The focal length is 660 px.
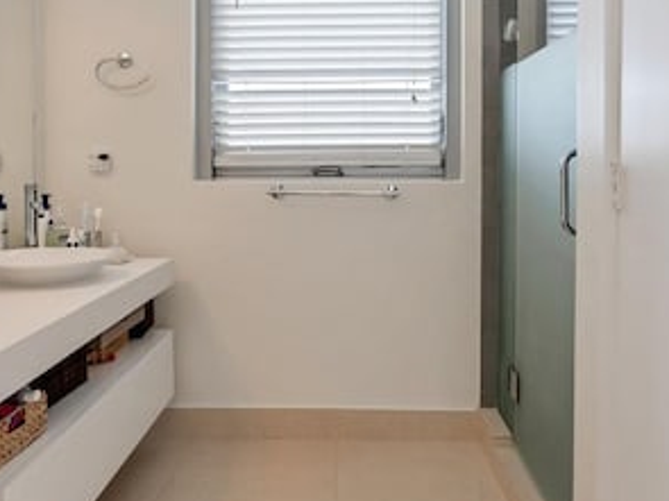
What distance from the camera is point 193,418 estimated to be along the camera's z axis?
111 inches

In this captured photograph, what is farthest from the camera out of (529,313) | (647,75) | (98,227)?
(98,227)

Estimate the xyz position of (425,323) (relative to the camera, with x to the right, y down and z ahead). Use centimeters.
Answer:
(37, 29, 277)

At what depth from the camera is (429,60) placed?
276cm

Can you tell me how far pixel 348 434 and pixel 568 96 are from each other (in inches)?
66.0

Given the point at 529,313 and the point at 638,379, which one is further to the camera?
the point at 529,313

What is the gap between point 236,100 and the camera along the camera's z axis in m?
2.81

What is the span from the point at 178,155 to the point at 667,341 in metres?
2.02

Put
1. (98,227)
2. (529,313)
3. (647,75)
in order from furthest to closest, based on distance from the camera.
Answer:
(98,227) → (529,313) → (647,75)

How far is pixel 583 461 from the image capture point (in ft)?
5.30

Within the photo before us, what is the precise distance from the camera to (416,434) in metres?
2.81

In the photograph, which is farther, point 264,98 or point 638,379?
point 264,98

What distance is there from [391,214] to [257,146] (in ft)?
2.12

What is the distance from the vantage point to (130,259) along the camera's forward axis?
261cm

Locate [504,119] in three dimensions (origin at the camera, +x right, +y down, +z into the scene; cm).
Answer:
(67, -53, 258)

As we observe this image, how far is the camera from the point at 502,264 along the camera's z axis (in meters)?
2.69

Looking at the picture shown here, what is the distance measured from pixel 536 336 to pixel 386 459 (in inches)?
33.1

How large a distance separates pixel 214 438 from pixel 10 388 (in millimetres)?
1462

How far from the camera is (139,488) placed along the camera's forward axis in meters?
2.41

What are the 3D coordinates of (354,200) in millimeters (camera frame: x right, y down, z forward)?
(84, -213, 2719)

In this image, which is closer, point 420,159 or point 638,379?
point 638,379

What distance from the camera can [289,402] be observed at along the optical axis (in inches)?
111

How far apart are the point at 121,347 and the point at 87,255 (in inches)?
15.3
